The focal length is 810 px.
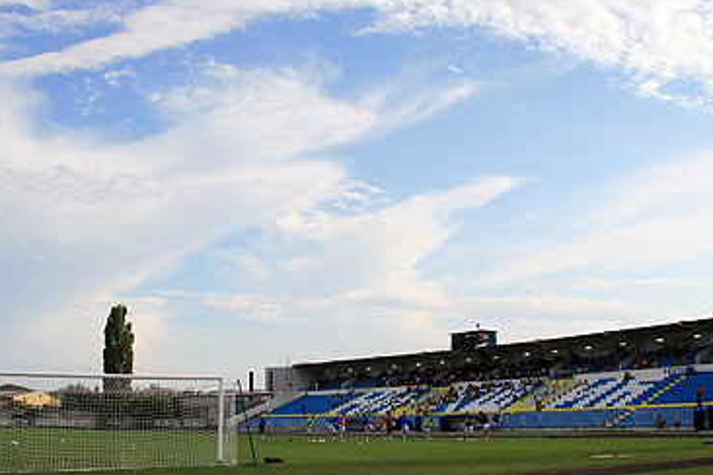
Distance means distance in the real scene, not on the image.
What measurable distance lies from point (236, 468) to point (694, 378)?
3973 cm

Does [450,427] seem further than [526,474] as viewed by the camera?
Yes

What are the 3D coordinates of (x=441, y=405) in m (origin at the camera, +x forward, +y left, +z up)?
(71.18, -7.43, -14.84)

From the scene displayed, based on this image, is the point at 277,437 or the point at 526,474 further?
the point at 277,437

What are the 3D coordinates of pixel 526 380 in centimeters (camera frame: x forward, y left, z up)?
(7046, -1479, -1247)

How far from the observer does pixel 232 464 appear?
2634 cm

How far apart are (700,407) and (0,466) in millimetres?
36633

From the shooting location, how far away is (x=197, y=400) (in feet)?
106

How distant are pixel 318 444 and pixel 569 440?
13.3 metres

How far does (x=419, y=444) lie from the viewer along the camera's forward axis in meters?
42.8

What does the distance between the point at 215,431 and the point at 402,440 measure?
21252 millimetres

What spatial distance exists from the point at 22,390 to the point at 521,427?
3853 centimetres

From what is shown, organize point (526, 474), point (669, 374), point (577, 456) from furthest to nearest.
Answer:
point (669, 374) > point (577, 456) > point (526, 474)

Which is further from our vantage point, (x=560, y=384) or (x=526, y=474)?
(x=560, y=384)

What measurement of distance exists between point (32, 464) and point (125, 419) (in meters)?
5.69

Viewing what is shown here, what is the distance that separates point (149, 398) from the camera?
103 feet

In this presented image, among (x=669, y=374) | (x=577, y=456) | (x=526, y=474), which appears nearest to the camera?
(x=526, y=474)

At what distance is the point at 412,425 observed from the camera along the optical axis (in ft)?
216

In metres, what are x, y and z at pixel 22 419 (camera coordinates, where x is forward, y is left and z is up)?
(30.47, 12.64, -6.91)

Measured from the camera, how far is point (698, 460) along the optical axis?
23.5 m

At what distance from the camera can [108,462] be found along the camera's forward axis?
26.3m

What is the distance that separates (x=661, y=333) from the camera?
6478 centimetres

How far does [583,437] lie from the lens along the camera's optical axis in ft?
149
